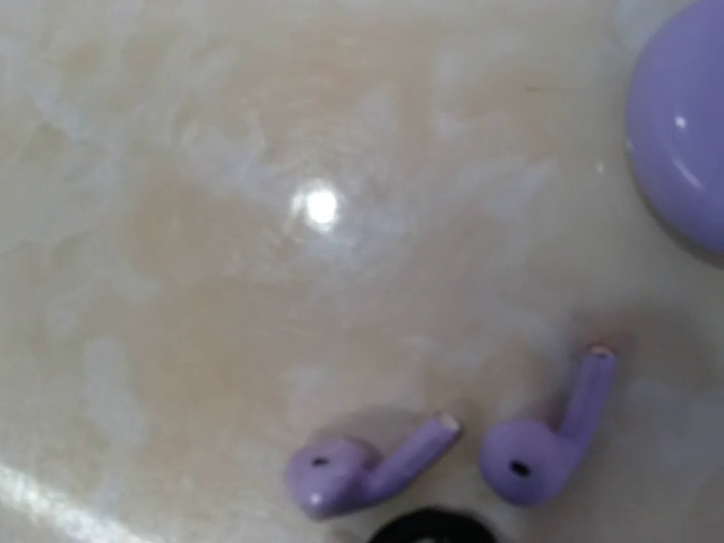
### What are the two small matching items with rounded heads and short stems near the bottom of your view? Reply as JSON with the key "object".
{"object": "wireless earbuds"}

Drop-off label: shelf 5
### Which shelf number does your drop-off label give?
shelf 5

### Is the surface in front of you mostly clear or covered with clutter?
mostly clear

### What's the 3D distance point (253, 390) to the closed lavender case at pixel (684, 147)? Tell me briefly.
Best guess: 9.1cm.

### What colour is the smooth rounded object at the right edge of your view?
It is light purple.

